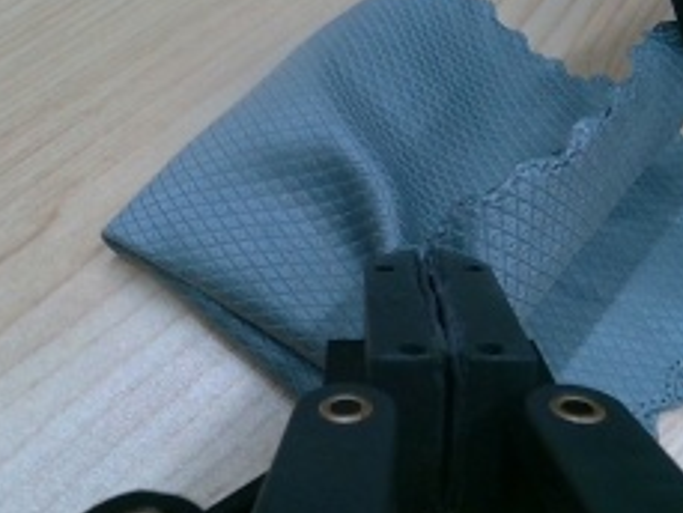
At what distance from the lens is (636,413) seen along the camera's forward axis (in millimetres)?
130

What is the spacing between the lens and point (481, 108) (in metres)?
0.171

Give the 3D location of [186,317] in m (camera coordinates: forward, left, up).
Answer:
(0.142, 0.034, -0.013)

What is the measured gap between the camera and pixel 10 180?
0.163 m

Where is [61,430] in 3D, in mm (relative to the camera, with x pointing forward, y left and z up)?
(130, 56, -35)

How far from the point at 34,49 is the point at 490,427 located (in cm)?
17.2

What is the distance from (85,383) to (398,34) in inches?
4.60

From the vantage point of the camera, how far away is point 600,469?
0.198ft

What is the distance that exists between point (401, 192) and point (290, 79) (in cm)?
4.0

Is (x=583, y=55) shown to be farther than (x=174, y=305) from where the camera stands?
Yes

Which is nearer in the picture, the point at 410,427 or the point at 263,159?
the point at 410,427

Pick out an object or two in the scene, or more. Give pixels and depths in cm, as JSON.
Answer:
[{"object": "cloth", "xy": [353, 180], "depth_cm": 13.8}]

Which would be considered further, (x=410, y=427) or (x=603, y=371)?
(x=603, y=371)

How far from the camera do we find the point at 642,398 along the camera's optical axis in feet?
0.438

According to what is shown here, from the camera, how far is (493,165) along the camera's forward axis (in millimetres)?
163

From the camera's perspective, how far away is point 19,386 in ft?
0.444

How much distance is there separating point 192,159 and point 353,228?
38mm

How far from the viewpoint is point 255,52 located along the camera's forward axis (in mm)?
188
